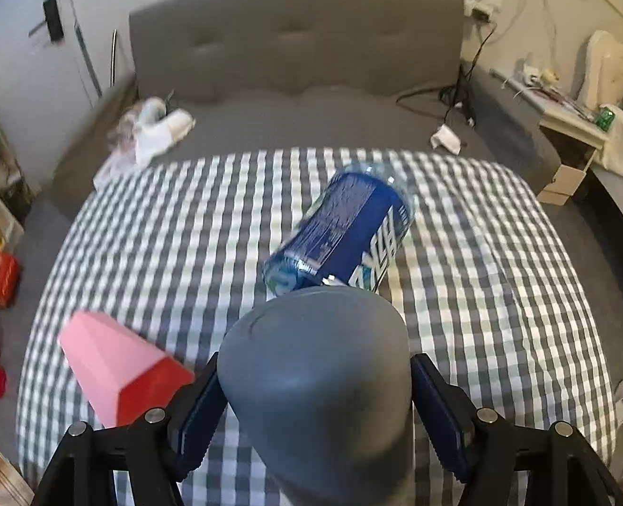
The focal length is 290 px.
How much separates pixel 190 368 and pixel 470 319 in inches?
8.31

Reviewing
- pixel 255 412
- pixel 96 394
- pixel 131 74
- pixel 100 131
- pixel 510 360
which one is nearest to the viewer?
pixel 255 412

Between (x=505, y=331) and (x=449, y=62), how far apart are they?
39.36 inches

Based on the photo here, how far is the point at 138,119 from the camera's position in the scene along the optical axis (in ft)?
2.45

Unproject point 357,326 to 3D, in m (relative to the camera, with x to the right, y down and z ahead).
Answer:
(0.014, 0.022, 0.087)

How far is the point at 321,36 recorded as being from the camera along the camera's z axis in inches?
29.50

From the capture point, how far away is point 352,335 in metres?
0.08

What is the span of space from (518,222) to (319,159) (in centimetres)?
23.2

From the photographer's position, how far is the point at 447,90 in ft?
2.82

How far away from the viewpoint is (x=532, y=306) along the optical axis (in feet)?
0.66

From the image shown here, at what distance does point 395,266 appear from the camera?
228mm

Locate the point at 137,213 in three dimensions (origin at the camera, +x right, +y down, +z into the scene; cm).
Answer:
(-18.8, -4.7, 27.5)

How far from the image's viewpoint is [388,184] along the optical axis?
0.19m

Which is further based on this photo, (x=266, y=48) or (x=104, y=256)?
(x=266, y=48)

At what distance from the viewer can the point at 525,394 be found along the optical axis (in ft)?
0.51

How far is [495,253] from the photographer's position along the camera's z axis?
0.23 metres

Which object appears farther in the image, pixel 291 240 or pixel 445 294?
pixel 445 294

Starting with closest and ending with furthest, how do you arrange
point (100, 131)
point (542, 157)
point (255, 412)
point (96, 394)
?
point (255, 412), point (96, 394), point (542, 157), point (100, 131)

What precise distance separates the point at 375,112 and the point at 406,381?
860 mm

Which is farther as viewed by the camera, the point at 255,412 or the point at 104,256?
the point at 104,256

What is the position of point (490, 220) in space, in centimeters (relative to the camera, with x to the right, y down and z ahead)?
(18.4, -3.7, 26.0)

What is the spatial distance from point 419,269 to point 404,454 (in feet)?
0.53

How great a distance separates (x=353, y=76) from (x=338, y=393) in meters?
1.02
